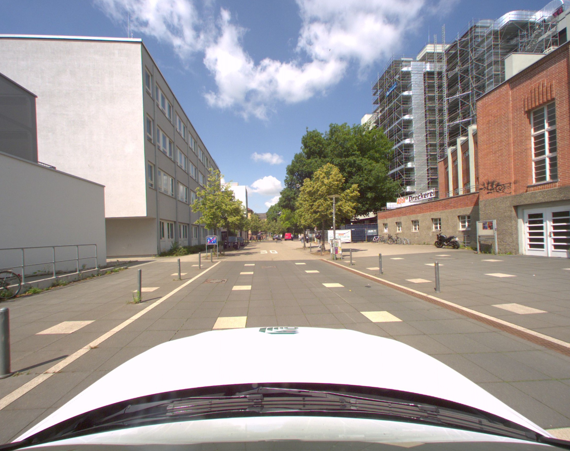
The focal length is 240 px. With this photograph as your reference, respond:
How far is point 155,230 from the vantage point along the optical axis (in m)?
19.0

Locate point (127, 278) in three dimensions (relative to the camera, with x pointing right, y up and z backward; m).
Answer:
(-6.03, -1.98, -8.86)

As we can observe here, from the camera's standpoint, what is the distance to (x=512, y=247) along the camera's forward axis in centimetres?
1311

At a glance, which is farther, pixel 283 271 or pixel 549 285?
pixel 283 271

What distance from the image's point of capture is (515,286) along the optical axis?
661cm

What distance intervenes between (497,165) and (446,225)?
8437mm

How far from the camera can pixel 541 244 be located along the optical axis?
1212 cm

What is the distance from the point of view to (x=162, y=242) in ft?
67.3

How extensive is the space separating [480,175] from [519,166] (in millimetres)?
2018

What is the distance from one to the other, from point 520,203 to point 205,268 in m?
16.0

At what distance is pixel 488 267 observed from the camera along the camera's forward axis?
9695 mm

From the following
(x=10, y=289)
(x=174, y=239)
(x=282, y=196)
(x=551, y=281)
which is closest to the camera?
(x=10, y=289)

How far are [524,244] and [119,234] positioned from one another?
1029 inches

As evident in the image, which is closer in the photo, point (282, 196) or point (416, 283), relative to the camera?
point (416, 283)

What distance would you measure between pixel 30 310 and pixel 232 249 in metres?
21.7

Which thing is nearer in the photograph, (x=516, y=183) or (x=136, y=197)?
(x=516, y=183)

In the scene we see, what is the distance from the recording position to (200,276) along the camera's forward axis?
9103 millimetres

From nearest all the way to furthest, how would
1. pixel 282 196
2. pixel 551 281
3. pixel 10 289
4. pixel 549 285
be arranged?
pixel 10 289
pixel 549 285
pixel 551 281
pixel 282 196

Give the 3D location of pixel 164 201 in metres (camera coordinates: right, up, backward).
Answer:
(-10.85, 2.08, -21.23)

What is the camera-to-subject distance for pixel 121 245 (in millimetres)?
18724

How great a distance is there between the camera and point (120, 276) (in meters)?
9.15

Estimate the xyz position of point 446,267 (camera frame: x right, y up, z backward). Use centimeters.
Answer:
(656, -172, -1011)

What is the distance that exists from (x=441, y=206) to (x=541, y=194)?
10.3 meters
